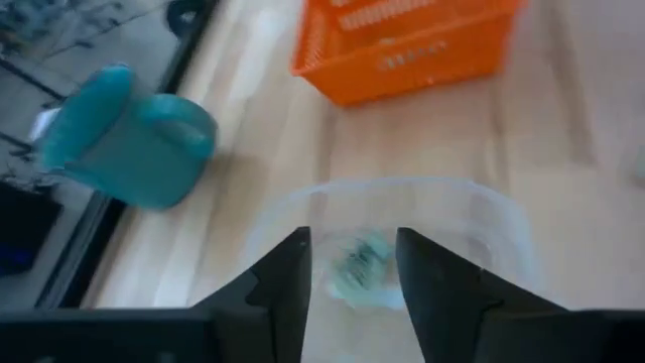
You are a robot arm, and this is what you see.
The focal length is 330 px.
In this image, should the gripper shift left or right to widen the gap between itself and the orange tray at pixel (403, 45)?
A) right B) left
-> B) left
Which sideways direction is away from the teal cup for the gripper, left or right?
A) right B) left
-> A) right
Toward the teal cup, does the orange tray at pixel (403, 45) need to move up or down in the image?
A) up B) down
-> B) down
